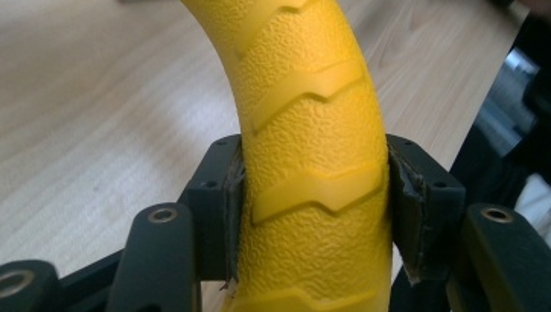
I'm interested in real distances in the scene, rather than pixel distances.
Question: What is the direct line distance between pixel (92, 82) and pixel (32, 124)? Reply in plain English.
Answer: Just about 0.039 m.

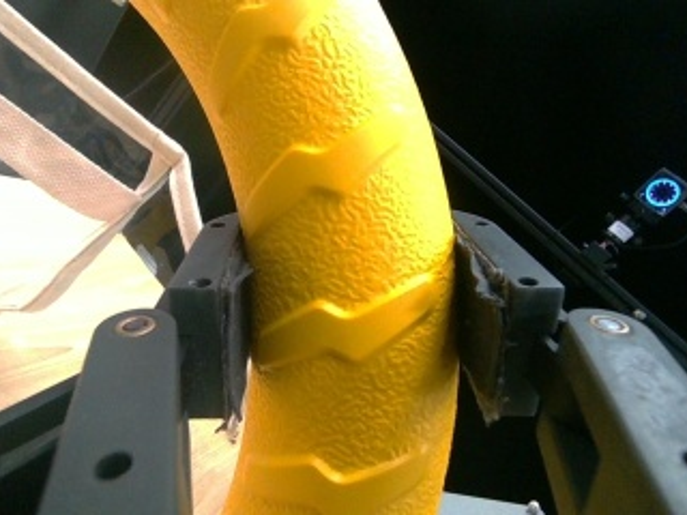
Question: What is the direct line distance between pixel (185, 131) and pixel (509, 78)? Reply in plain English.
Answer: Just about 0.907 m.

